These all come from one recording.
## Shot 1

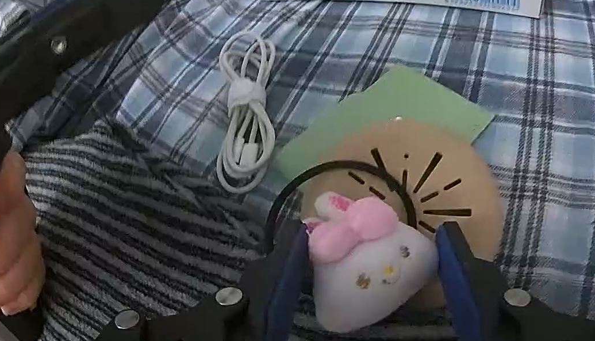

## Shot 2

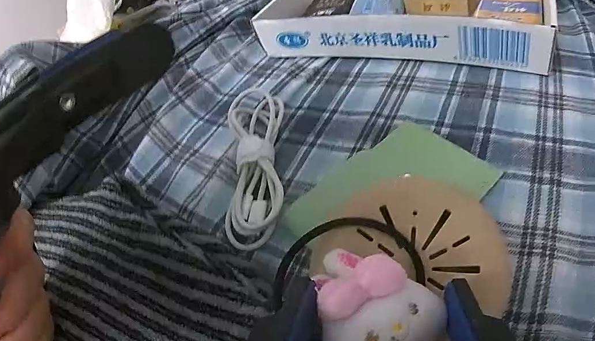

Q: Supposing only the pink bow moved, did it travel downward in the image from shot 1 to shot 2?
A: yes
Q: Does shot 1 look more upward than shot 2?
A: no
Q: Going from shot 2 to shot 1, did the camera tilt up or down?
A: down
